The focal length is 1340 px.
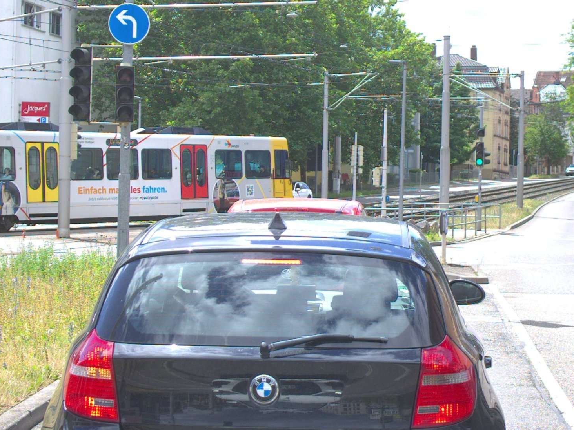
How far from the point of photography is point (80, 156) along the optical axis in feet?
132

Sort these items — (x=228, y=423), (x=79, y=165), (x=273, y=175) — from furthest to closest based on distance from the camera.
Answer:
(x=273, y=175)
(x=79, y=165)
(x=228, y=423)

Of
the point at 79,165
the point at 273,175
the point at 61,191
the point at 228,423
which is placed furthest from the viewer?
the point at 273,175

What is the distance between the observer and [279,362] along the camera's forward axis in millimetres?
4385

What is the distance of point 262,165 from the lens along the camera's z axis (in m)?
53.6

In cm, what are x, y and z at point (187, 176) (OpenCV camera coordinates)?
(-374, -144, 5057)

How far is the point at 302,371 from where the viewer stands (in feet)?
14.4

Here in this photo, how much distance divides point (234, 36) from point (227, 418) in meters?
68.7

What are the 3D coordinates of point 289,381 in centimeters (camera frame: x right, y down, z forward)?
(1, 54, 437)

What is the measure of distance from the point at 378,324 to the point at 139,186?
4396 cm

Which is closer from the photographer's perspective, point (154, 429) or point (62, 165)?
point (154, 429)

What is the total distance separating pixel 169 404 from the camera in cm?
442

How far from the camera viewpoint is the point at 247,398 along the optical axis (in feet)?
14.4

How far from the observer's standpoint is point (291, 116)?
76.0 meters

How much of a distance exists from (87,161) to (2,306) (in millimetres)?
26115

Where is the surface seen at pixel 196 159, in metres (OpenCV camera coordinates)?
(-3.44, -2.08, 50.76)

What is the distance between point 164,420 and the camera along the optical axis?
4.50 m

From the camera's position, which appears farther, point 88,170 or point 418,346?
point 88,170

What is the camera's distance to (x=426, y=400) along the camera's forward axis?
14.5 feet

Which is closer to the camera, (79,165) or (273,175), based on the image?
(79,165)

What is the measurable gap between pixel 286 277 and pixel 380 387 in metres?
0.54

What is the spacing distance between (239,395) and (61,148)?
42283mm

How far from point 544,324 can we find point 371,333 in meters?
11.3
